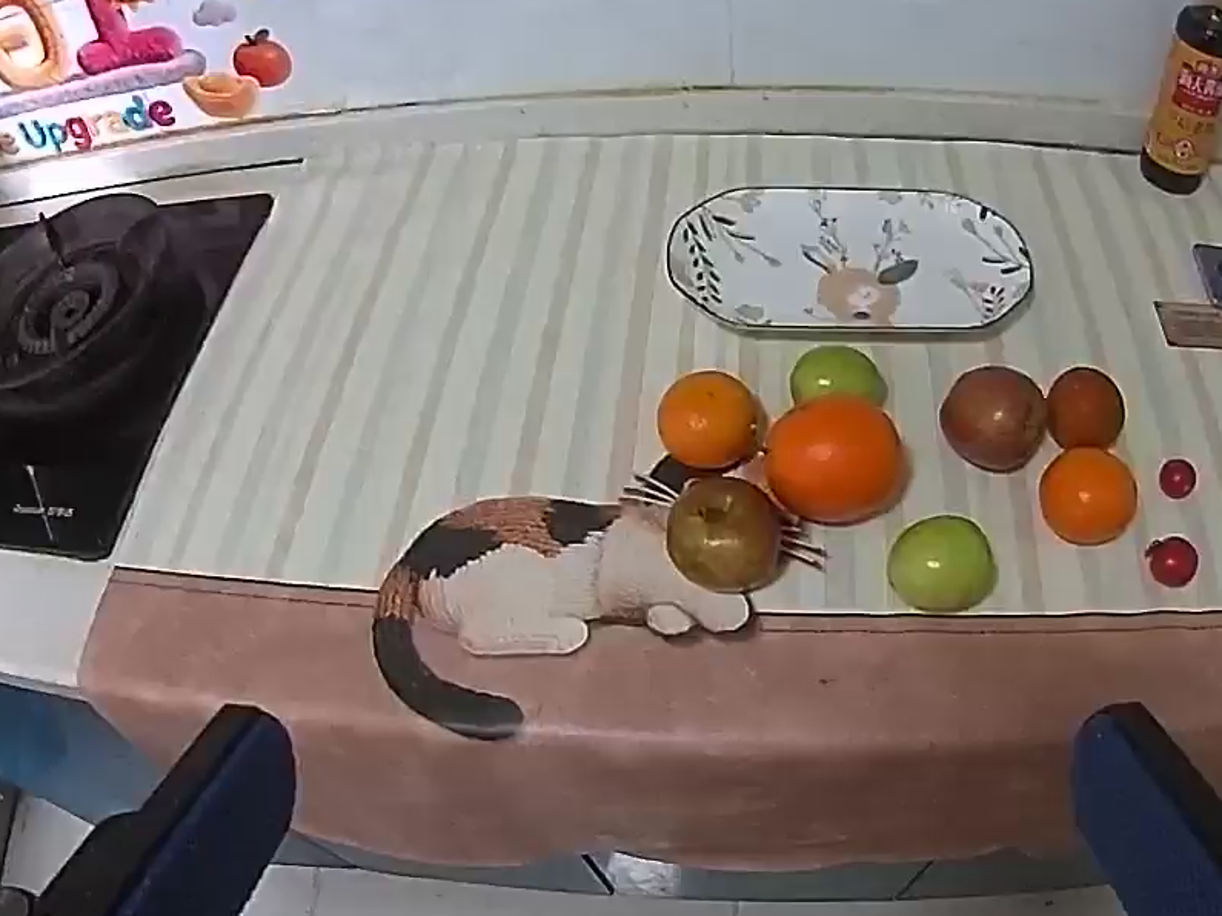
1. If the green fruit at [943, 564] and the dark apple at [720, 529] swapped places, which way would the dark apple have to move across the image, left or right?
right
2. If the centre marker had to be moved to sit on the green fruit at [943, 564], should the marker go left or right?
right
